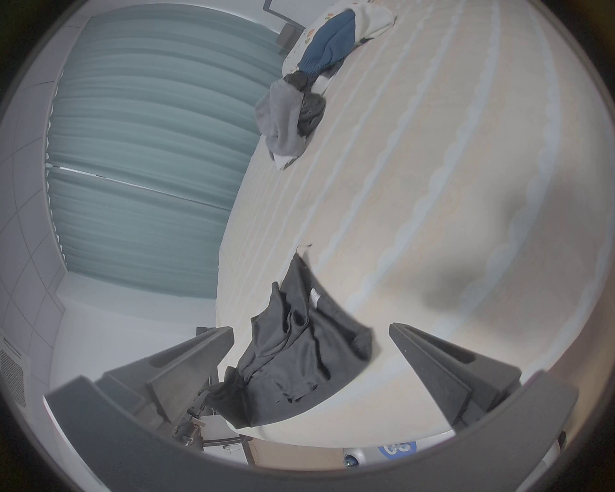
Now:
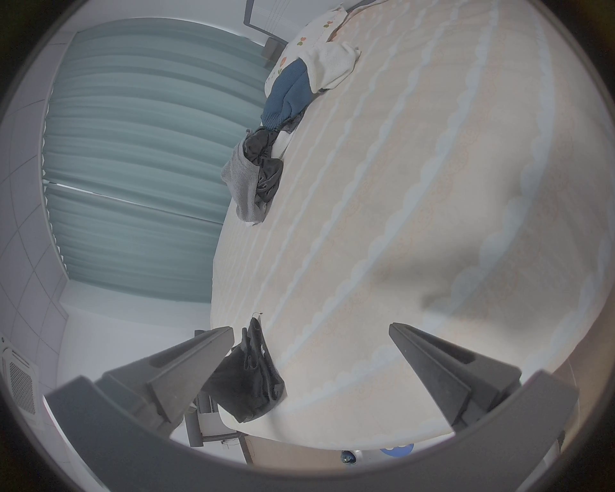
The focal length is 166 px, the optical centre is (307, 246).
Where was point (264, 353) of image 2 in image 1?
[322, 297]
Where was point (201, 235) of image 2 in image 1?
[209, 223]
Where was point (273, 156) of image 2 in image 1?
[314, 92]
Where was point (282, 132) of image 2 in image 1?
[321, 76]
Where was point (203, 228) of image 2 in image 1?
[211, 215]
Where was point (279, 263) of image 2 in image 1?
[343, 166]
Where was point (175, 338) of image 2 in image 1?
[176, 335]
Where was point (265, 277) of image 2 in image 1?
[315, 198]
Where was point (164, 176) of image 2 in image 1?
[172, 158]
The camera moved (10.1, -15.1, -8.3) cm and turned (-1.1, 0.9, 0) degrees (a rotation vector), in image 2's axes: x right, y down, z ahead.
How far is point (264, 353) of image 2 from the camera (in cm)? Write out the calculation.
Match in image 1: (322, 297)
Lens distortion: too large to triangulate
Depth by eye ≈ 29.2 cm
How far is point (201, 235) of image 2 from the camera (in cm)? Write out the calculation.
Match in image 1: (209, 223)
Lens distortion: too large to triangulate
Depth by eye ≈ 165.0 cm
